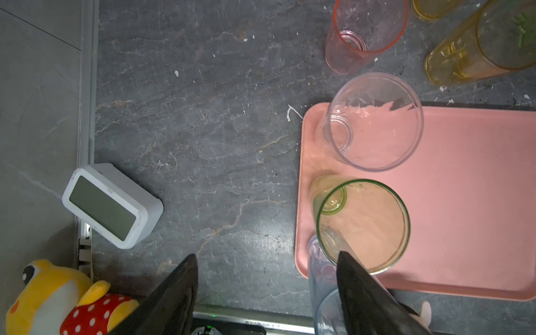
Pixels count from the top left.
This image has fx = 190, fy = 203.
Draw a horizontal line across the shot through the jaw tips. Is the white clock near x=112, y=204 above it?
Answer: Yes.
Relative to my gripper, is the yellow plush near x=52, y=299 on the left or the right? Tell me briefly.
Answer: I'm going with left.
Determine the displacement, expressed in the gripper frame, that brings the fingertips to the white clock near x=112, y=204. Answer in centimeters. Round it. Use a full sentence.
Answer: Move 24 cm to the left, 10 cm down and 17 cm forward.
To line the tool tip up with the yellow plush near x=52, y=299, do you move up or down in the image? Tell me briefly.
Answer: I'd say down.
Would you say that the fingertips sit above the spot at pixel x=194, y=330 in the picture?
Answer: Yes.
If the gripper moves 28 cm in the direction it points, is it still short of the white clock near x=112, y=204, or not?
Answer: No
